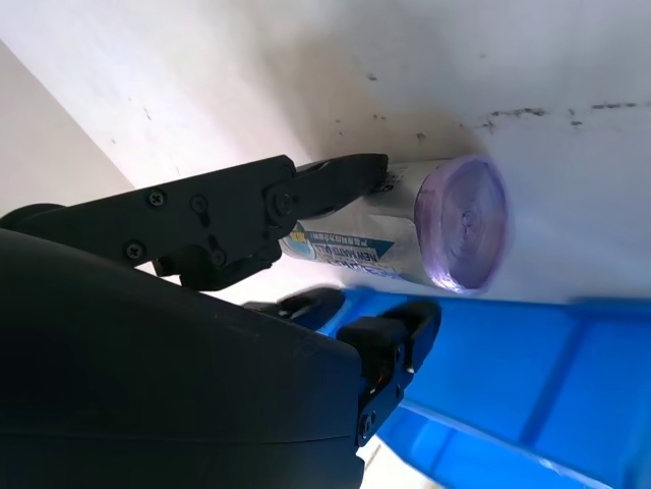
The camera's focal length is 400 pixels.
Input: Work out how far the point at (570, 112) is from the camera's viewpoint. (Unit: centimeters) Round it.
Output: 12 cm.
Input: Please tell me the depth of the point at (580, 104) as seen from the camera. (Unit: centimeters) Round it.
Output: 12 cm.
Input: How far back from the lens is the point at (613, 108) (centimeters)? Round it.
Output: 12 cm.
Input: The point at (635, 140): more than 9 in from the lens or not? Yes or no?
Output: No.
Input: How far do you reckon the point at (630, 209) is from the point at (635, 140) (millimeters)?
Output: 28 mm.
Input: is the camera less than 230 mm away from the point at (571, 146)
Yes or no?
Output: Yes.
